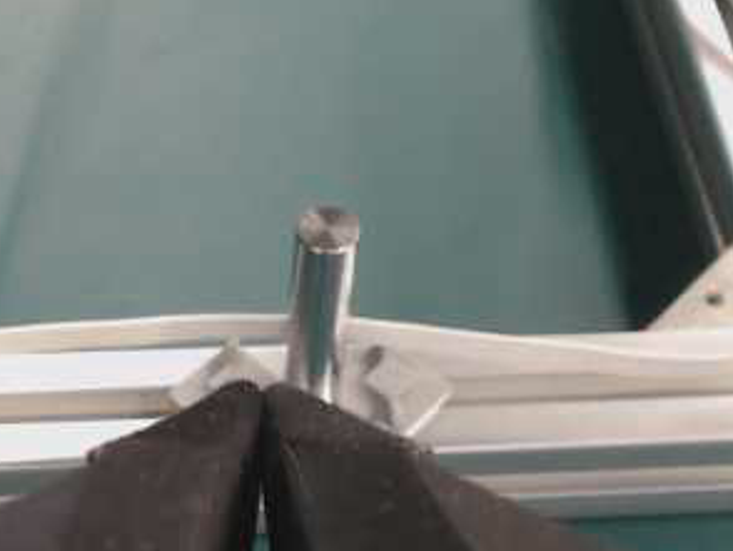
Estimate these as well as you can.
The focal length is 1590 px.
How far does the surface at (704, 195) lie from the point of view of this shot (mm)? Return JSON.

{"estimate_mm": 415}

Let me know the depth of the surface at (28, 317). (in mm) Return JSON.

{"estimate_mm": 379}

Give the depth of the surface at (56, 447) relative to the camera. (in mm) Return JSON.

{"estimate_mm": 326}

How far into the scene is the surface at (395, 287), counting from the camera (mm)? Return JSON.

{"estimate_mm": 397}

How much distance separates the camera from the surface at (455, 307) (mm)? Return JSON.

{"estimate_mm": 395}

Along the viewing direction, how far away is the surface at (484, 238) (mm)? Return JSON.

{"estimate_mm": 411}

